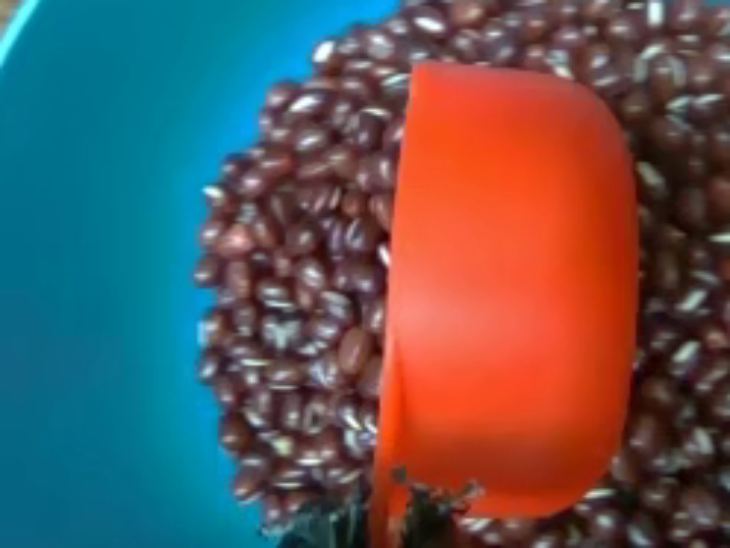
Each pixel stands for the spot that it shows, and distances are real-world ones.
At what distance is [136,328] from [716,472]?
103 mm

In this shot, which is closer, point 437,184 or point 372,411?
point 437,184

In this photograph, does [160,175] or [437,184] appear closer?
[437,184]

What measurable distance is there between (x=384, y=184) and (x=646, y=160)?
45mm

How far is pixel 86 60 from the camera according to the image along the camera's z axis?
0.15 m

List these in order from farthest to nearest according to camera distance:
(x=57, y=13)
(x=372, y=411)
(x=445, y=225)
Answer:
(x=372, y=411)
(x=57, y=13)
(x=445, y=225)

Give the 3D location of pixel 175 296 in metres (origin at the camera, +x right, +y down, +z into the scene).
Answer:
(-0.036, 0.004, 0.182)

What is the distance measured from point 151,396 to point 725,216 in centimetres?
10.5

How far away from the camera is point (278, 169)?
0.18 metres

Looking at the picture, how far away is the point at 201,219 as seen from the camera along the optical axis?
0.601 feet

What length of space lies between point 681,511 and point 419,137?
0.265ft

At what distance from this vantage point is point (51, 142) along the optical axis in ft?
0.50

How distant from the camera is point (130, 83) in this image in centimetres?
15.9

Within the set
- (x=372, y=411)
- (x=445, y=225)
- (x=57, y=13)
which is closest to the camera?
(x=445, y=225)

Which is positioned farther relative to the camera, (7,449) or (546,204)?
(7,449)

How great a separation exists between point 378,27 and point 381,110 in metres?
0.02

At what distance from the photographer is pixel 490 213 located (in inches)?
4.42

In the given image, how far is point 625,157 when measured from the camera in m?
0.12

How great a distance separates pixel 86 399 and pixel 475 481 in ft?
0.26

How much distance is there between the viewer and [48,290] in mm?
161

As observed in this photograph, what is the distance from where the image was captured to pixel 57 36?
14.4cm

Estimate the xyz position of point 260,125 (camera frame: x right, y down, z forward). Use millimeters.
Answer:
(-20, -29, 182)

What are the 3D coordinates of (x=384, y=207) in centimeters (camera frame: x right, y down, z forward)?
(0.4, -1.2, 16.7)
